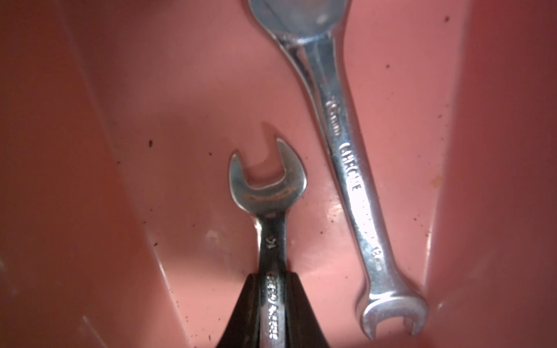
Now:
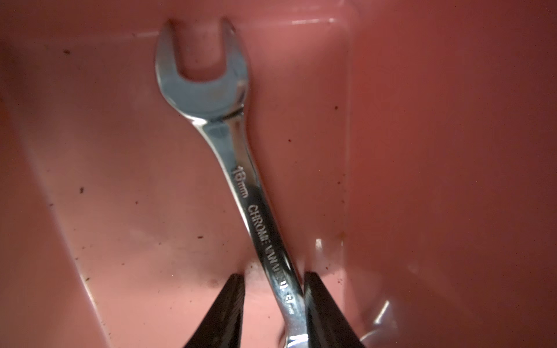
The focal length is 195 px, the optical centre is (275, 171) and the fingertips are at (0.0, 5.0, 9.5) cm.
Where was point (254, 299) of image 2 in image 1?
[332, 257]
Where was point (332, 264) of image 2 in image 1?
[421, 215]
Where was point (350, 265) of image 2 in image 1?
[443, 213]
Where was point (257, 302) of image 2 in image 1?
[335, 261]
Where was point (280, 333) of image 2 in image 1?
[359, 294]
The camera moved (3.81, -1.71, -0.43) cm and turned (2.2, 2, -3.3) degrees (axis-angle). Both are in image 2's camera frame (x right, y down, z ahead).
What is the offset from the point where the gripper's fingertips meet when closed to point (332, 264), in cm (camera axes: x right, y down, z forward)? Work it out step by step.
In image 1: (421, 215)
Lens distortion: small
Without the rotation = (421, 215) rotated by (-2.2, -2, 3.3) degrees = (409, 230)
Shift in x = 409 - 332 = 77 px
Pixels from centre = 409 - 275 = 134 px
Depth = (focal length × move right - pixels from centre × move ahead) / shift = (195 × 3.81 - 134 × (-0.43)) / 77 = (742.95 - (-57.62)) / 77 = 800.57 / 77 = 10.4 cm
Right of the camera ≈ 3.0 cm
Down from the camera ≈ 4.6 cm
From the fingertips = (right, down, depth) - fingertips = (3.0, 4.6, 10.4) - (0.0, 5.0, 9.5) = (3.0, -0.4, 0.9) cm
Between the fingers? maybe
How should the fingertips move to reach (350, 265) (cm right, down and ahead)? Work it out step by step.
In image 1: (443, 213)
Lens distortion: small
Without the rotation = (443, 213) rotated by (-2.2, -2, 3.3) degrees = (430, 229)
Shift in x = 430 - 350 = 80 px
Pixels from centre = 430 - 275 = 155 px
Depth = (focal length × move right - pixels from centre × move ahead) / shift = (195 × 3.81 - 155 × (-0.43)) / 80 = (742.95 - (-66.65)) / 80 = 809.6 / 80 = 10.1 cm
Right of the camera ≈ 3.9 cm
Down from the camera ≈ 4.5 cm
From the fingertips = (right, down, depth) - fingertips = (3.9, 4.5, 10.1) - (0.0, 5.0, 9.5) = (3.9, -0.5, 0.6) cm
Between the fingers? maybe
